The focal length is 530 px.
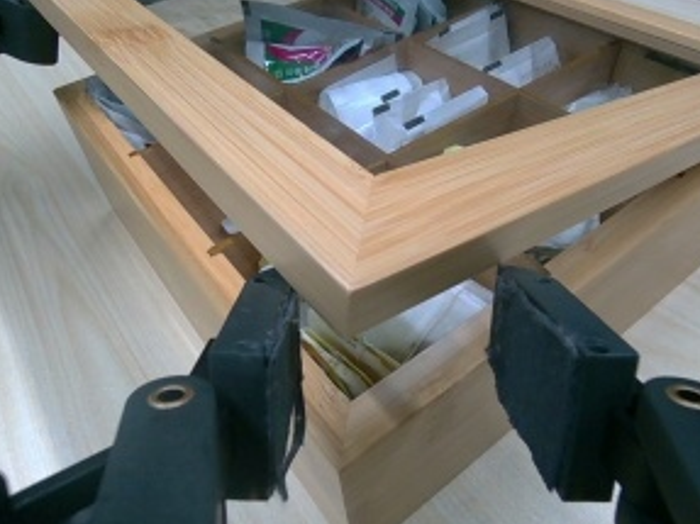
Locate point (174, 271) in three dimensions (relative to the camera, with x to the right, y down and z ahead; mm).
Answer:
(-65, 4, 198)

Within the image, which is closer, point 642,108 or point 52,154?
point 642,108

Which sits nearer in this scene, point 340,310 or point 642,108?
point 340,310

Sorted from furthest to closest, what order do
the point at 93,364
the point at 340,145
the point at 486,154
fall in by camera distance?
the point at 93,364
the point at 340,145
the point at 486,154

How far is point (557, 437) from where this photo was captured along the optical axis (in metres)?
0.07

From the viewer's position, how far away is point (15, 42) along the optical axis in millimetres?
205

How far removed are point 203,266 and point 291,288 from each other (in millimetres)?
80

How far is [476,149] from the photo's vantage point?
0.11 m

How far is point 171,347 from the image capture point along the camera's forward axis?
0.23 meters

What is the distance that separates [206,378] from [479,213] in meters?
0.05

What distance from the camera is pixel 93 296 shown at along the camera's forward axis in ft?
0.84

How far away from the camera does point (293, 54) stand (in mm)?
266

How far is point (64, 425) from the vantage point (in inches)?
8.27

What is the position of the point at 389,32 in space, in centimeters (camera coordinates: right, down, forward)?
(1.9, -11.0, 25.4)

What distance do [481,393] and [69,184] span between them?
0.28 meters

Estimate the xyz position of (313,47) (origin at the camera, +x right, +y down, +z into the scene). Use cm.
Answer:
(-1.8, -10.7, 26.6)

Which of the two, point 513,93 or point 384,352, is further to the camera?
point 513,93

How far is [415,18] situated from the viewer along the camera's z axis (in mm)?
270

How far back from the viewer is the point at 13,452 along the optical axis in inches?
8.00

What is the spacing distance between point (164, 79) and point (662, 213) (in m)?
0.15

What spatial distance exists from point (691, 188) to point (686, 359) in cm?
7.8

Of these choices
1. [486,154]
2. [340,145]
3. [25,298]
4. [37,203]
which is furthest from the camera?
[37,203]
